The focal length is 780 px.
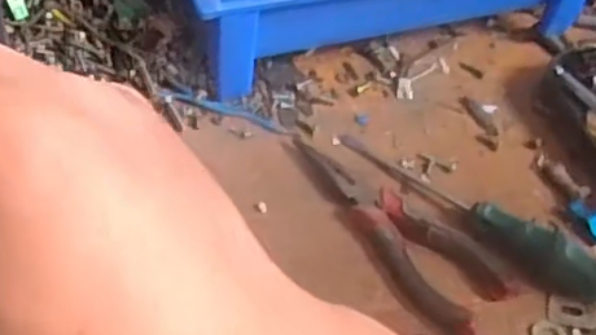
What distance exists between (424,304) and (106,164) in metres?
0.33

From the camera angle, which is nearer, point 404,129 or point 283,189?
point 283,189

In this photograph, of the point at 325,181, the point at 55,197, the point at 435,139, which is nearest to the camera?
the point at 55,197

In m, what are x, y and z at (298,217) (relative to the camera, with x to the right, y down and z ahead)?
(0.000, 0.030, 0.474)

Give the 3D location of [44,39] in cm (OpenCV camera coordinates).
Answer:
(-17.8, -9.0, 53.8)

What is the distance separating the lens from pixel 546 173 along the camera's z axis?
1.721ft

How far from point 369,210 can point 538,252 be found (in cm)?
9.7

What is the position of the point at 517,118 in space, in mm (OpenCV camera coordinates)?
(153, -35, 557)

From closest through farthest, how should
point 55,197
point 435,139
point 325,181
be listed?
point 55,197 → point 325,181 → point 435,139

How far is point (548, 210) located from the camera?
0.51 m

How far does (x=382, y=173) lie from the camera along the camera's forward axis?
0.50 metres

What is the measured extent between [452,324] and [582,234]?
0.380 ft

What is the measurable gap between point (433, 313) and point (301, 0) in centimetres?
20.4

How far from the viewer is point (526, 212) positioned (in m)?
0.50

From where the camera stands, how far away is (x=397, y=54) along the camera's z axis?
0.58 meters

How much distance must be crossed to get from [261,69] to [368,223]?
15.0 cm

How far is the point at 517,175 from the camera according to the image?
52.1 centimetres

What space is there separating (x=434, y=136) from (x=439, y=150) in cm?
1.3

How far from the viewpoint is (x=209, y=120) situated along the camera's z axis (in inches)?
20.38

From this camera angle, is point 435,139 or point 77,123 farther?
point 435,139

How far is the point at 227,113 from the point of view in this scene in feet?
1.70

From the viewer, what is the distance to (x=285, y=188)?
1.593ft

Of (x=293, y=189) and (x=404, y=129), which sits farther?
(x=404, y=129)
